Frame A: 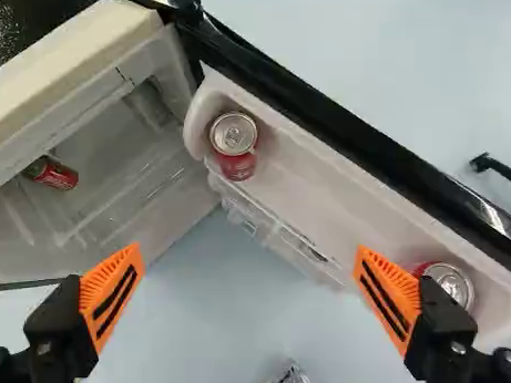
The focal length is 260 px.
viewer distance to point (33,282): 46.3 centimetres
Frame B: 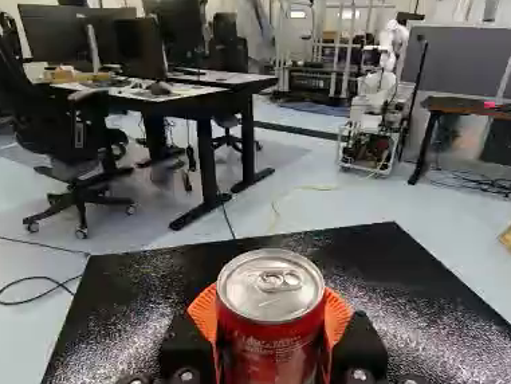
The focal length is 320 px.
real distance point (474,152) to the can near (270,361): 341.7 centimetres
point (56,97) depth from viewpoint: 171.5 centimetres
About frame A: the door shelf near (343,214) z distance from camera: 36.0 centimetres
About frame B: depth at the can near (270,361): 14.9 centimetres
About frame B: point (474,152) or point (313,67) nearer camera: Point (474,152)
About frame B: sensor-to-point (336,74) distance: 566.4 centimetres
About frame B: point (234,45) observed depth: 275.4 centimetres
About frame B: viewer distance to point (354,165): 288.8 centimetres
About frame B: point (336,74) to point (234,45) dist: 337.0 centimetres
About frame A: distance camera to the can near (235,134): 30.1 centimetres
